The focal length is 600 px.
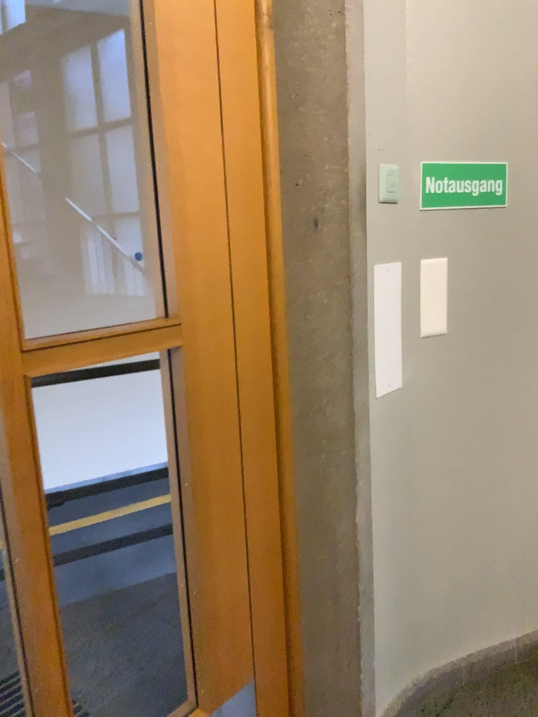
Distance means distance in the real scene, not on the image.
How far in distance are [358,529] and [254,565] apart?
271mm

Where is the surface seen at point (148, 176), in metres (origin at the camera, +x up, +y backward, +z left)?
(0.33, -1.15, 0.23)

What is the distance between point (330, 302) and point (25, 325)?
0.66m

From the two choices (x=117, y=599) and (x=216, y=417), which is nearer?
(x=216, y=417)

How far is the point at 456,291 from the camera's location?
1.66 metres

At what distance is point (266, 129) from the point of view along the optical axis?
1.32 metres

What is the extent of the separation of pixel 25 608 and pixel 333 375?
0.77 meters

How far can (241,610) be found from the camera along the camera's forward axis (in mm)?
1426

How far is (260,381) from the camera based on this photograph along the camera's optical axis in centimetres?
141

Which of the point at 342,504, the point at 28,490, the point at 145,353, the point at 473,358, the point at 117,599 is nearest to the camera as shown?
the point at 28,490

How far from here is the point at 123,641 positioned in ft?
6.95

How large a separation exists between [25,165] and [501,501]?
63.4 inches

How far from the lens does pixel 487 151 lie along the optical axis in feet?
5.31

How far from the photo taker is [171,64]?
113 centimetres

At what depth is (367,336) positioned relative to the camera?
54.4 inches

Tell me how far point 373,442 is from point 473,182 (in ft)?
2.44

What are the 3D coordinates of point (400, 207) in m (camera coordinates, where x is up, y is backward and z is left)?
(0.36, -1.51, -0.34)

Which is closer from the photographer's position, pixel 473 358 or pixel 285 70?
pixel 285 70

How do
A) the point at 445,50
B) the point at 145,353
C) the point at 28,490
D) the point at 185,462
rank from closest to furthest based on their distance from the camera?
1. the point at 28,490
2. the point at 145,353
3. the point at 185,462
4. the point at 445,50

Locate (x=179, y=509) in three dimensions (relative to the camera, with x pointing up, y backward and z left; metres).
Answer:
(-0.34, -1.27, 0.19)

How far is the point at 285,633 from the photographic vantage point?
1.53 metres

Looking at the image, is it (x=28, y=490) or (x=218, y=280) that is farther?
(x=218, y=280)

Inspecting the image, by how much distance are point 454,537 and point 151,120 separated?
142cm
